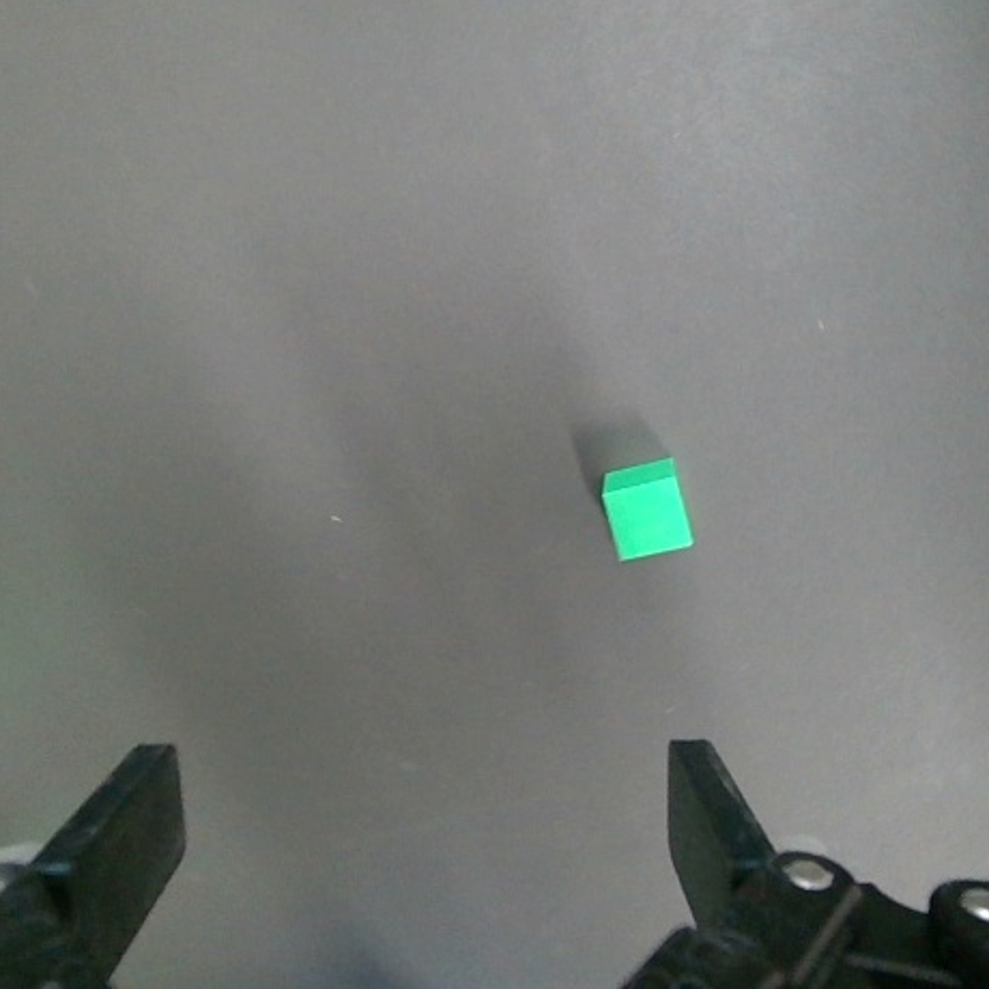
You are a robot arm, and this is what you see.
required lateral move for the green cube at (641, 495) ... Right.
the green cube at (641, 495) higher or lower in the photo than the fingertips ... Higher.
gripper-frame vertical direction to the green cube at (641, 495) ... Up.
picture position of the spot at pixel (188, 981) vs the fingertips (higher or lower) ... Lower.
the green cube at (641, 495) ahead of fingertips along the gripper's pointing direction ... 234 millimetres.
